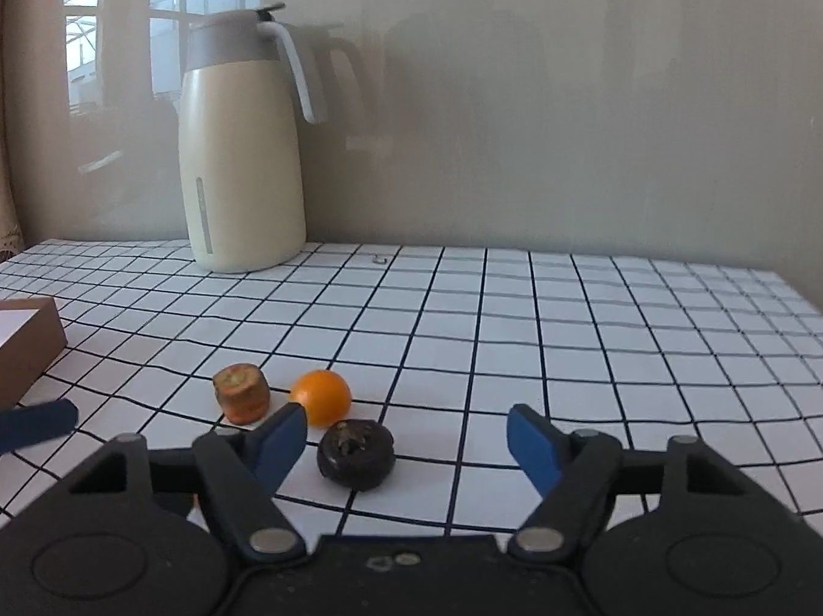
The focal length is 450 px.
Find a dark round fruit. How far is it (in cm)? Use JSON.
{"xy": [356, 457], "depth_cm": 20.1}
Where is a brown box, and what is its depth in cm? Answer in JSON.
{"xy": [30, 351], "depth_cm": 26.8}
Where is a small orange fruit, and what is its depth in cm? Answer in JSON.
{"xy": [322, 391], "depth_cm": 23.8}
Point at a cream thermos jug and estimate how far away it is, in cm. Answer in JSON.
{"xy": [238, 134], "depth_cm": 39.7}
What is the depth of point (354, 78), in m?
0.46
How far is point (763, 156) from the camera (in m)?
0.40
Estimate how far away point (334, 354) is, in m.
0.32
